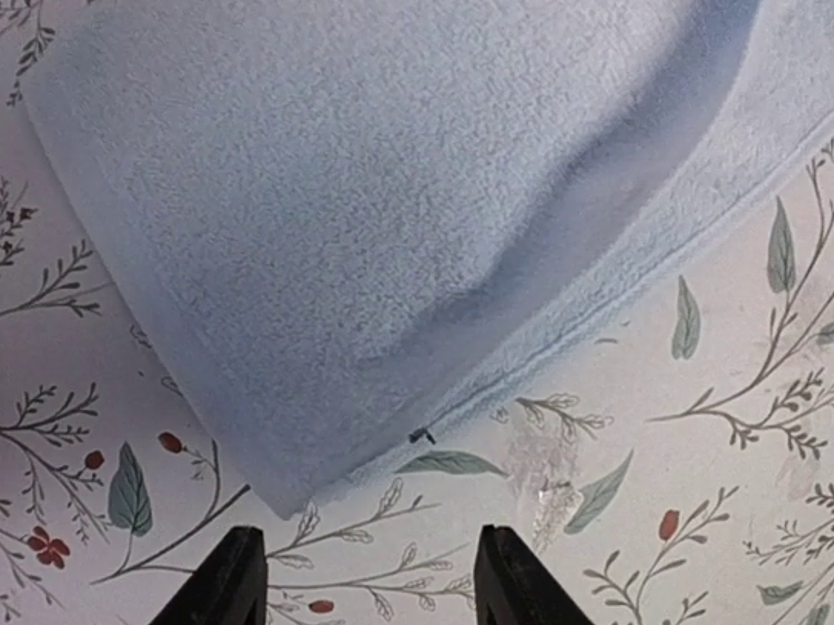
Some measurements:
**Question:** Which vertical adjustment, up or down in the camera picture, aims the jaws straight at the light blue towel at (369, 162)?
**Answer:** up

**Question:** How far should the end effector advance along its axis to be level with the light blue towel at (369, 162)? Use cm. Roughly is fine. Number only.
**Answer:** 8

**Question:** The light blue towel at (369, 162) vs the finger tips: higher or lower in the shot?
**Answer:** higher

